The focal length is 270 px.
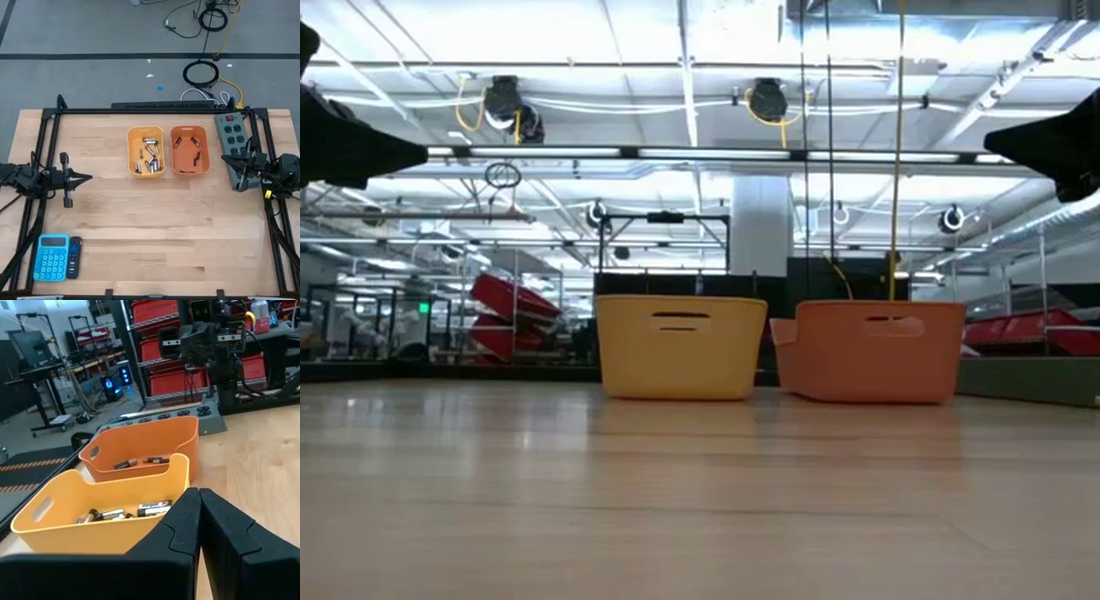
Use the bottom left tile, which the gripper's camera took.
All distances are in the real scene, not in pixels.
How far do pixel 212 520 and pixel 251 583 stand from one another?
1.13 inches

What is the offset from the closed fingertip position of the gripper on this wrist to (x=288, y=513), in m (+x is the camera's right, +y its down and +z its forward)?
(0.151, 0.058, 0.210)

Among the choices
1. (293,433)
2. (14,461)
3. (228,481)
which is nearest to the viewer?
(228,481)

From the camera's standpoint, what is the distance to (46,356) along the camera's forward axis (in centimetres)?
443.0

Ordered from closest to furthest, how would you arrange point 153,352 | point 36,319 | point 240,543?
1. point 240,543
2. point 153,352
3. point 36,319

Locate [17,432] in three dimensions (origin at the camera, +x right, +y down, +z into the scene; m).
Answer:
(-2.349, -0.319, 5.114)

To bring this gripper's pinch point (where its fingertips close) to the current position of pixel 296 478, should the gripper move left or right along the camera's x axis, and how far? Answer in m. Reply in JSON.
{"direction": "right", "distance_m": 0.195}

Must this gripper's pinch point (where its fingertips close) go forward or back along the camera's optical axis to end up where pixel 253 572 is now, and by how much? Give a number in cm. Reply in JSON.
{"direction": "back", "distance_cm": 5.6}

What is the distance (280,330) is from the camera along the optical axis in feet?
3.600

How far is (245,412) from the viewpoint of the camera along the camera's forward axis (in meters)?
0.697

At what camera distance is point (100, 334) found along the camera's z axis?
16.331 ft

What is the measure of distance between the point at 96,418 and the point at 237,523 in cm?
462.8

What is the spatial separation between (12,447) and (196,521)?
15.587 ft

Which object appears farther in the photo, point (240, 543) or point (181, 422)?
point (181, 422)

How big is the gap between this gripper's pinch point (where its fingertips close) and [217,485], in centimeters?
32.5

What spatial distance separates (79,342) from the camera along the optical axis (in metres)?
4.905

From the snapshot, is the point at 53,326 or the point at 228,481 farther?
the point at 53,326

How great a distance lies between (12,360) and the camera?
4801mm

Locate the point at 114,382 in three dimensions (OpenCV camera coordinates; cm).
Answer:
(-69.3, -135.1, 556.8)

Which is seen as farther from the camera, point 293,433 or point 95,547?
point 293,433

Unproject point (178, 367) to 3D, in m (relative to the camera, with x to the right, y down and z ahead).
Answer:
(0.291, -0.809, 2.657)

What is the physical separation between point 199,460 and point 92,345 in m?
5.020

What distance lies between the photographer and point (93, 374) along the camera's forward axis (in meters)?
5.538

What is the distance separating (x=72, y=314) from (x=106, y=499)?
5.368m

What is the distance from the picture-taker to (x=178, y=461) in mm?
375

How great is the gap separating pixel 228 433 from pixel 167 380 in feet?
7.095

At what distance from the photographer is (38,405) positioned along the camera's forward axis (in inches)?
180.43
